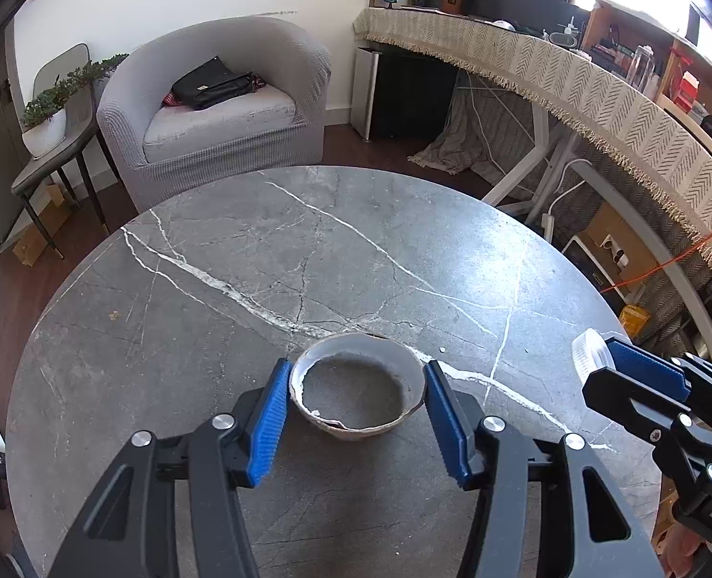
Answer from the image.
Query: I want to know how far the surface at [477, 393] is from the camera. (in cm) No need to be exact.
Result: 13
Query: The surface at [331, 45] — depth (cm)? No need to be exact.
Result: 106
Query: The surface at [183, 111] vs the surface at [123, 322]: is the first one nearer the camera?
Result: no
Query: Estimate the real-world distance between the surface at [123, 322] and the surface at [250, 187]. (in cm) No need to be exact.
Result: 14
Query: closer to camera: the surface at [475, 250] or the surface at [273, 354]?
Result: surface at [273, 354]
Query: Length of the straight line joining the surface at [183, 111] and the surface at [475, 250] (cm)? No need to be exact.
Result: 101
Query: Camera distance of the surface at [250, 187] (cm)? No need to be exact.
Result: 22
